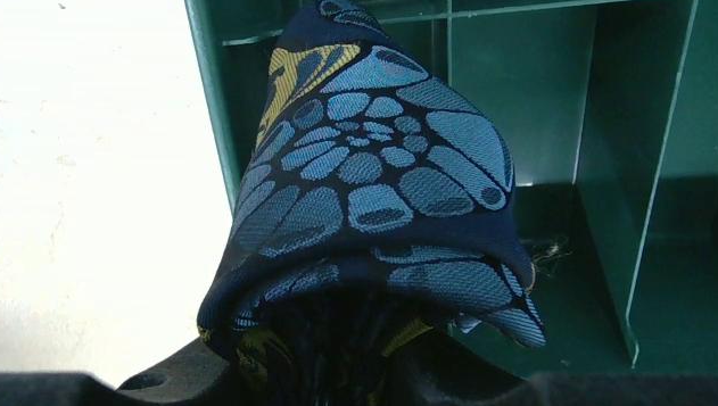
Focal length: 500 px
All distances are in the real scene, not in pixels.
Going straight from the spot at column 365, row 116 to the spot at column 9, row 316 covers 29.6 centimeters.
Going straight from the spot at column 23, row 157 to the spot at column 698, row 284 covers 31.2 centimeters.
Going straight from the spot at column 291, row 350 to the spot at column 419, row 197 covers 3.5 centimeters.
